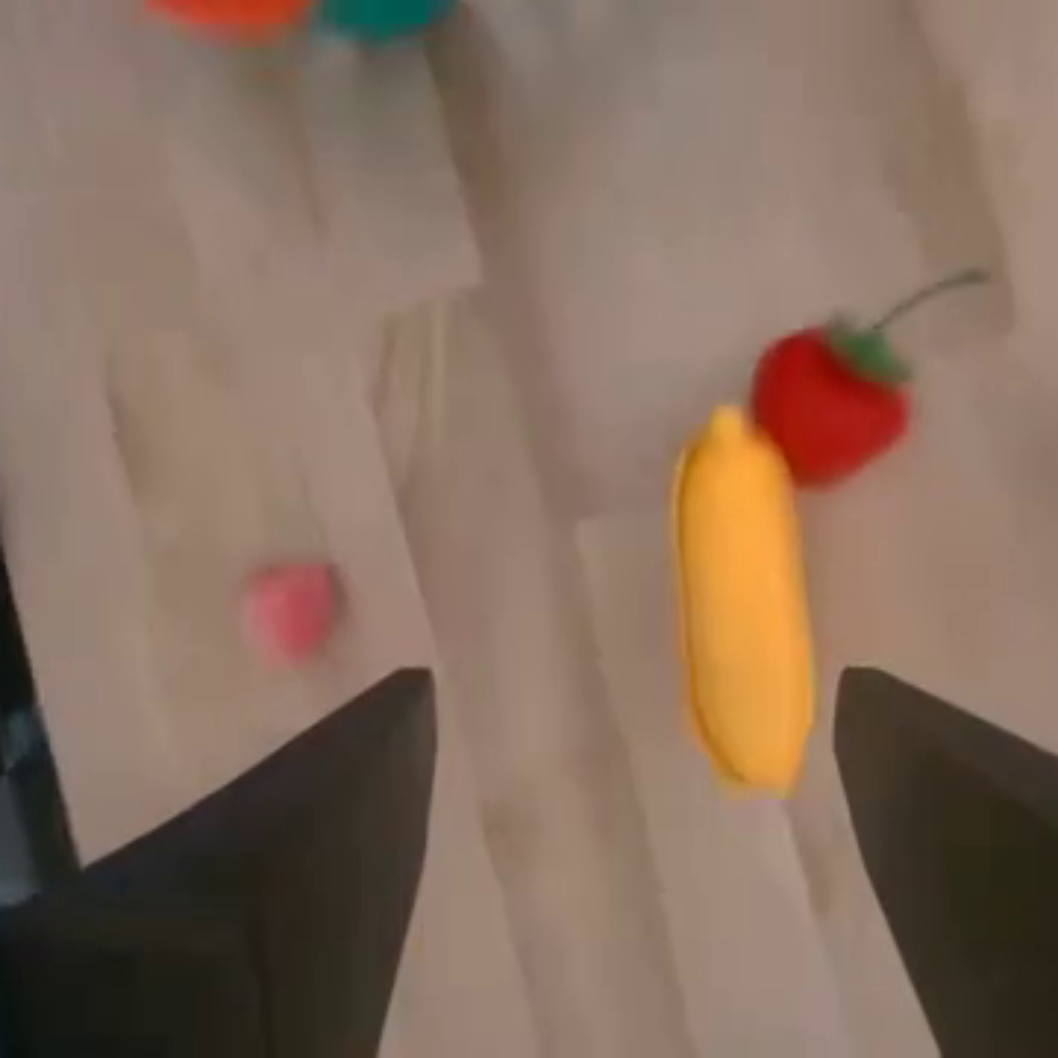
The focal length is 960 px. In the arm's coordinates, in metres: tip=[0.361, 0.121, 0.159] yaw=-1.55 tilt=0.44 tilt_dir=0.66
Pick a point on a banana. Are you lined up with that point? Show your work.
Banana: pixel (742, 603)
Going straight down, the gripper lands at: (745, 602)
Offset right in the picture ≈ -0.001 m
Offset up in the picture ≈ 0.000 m
Picture right, in the arm's axes = (cos(yaw), sin(yaw)) = (cos(-1.55), sin(-1.55)) = (0.021, -1.000)
Picture up, in the arm's axes = (-sin(yaw), cos(yaw)) = (1.000, 0.021)
Move = offset right × picture right + offset up × picture up = -0.001 × (0.021, -1.000) + 0.000 × (1.000, 0.021) = (0.000, 0.001) m
Target = tip + move = (0.361, 0.121) + (0.000, 0.001) = (0.361, 0.122) m
Distance to move = √(0.000² + 0.001²) = 0.001 m
Lined up (within 0.02 m)? 0.001 < 0.02, so yes
